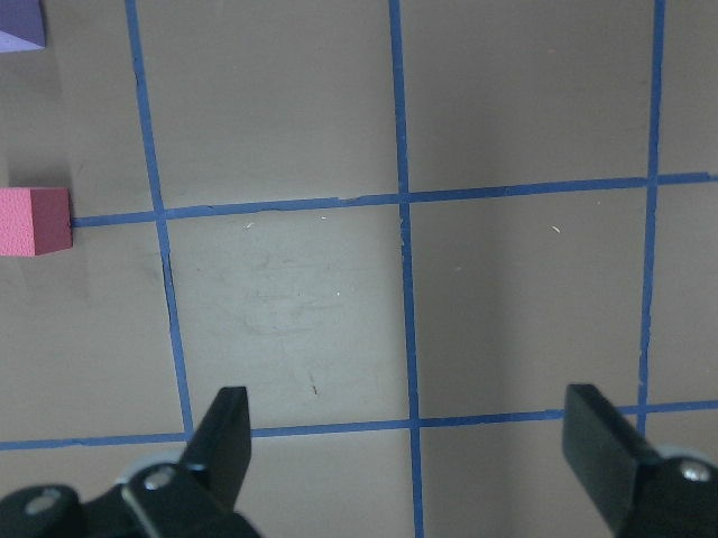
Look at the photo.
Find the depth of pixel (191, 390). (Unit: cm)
55.0 centimeters

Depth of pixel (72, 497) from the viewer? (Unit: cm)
9.5 centimeters

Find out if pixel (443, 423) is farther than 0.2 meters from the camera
Yes

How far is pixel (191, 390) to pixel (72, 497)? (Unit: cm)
48.2 centimeters

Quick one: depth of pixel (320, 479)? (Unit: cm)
57.1 centimeters

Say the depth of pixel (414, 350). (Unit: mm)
540 millimeters

